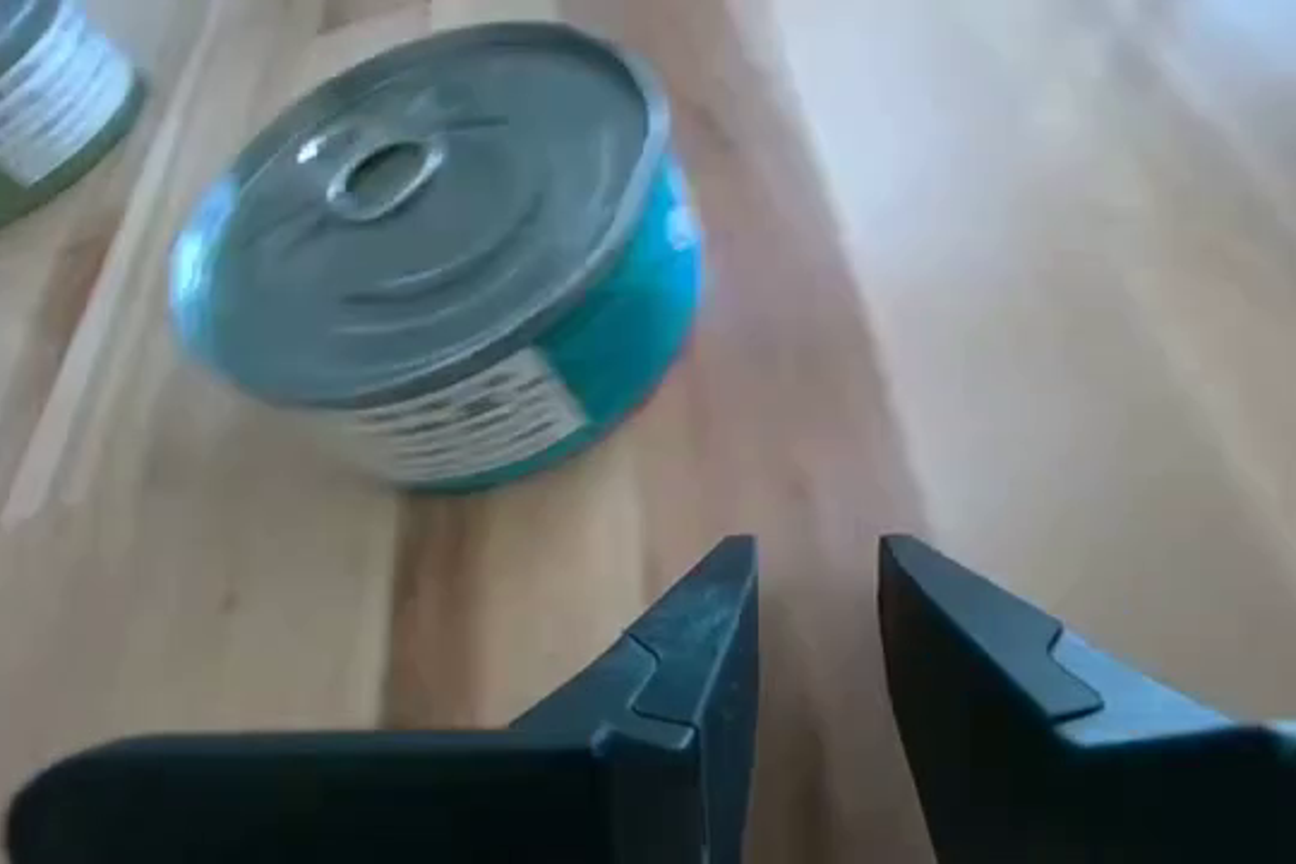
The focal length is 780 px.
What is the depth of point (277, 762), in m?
0.034
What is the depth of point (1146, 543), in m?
0.108
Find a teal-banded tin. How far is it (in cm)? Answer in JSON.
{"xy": [438, 250], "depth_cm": 11.7}
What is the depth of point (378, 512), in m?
0.137
